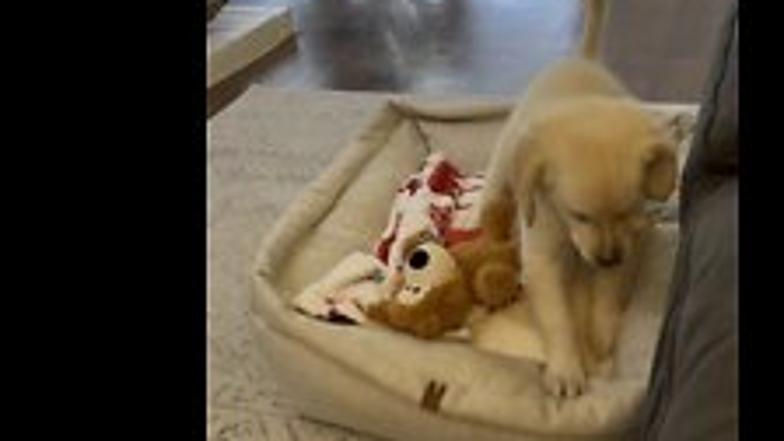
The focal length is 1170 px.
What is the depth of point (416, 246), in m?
1.682
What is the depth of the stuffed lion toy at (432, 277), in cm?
166.5
